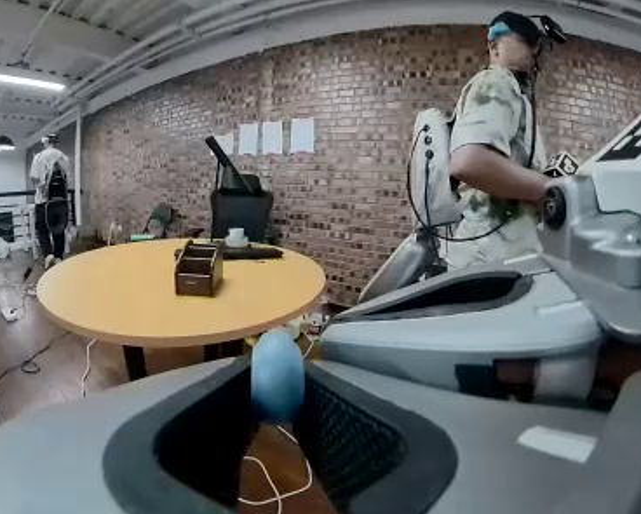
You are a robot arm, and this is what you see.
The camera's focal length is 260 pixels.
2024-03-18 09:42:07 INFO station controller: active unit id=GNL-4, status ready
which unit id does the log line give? the log gives the unit id as GNL-4.
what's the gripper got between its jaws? a smooth, rounded blue object
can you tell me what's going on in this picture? a robot gripper is in the foreground of a brick-walled room with a round wooden table, a person in a headset standing to the right and another person further back on the left.
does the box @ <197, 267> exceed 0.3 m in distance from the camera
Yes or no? Yes.
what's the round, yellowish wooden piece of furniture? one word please table
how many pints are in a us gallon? 8 pints
